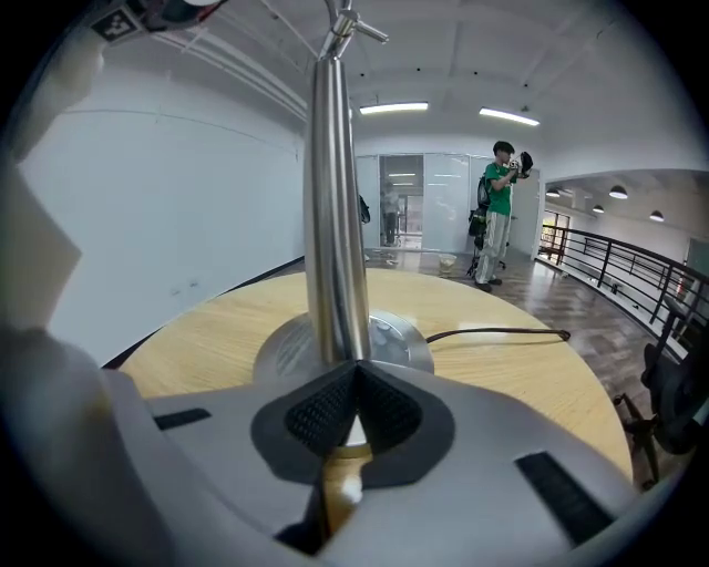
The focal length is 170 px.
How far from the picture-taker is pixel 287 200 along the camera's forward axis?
2859 mm

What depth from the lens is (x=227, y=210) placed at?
1799 mm

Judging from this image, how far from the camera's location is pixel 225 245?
1.83m

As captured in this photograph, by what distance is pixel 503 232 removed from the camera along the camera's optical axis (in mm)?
1626

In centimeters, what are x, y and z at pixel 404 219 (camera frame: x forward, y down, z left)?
(410.6, -155.1, -128.5)

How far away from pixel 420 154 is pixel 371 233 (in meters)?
2.36

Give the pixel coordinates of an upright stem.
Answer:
(331, 220)

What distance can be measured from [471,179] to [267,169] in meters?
4.33

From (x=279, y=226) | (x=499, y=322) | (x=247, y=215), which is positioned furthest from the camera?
(x=279, y=226)

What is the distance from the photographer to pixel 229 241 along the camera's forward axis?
1891mm

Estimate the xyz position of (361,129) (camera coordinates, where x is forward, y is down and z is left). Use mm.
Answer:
(3475, -3914, -165)

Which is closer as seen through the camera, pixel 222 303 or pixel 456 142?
pixel 222 303

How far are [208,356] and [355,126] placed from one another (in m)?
5.29

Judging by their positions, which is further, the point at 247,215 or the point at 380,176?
the point at 380,176

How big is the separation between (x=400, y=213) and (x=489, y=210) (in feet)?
8.73

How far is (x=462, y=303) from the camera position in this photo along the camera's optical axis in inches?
10.16

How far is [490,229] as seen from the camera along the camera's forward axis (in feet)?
5.41

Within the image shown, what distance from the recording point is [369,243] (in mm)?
4524
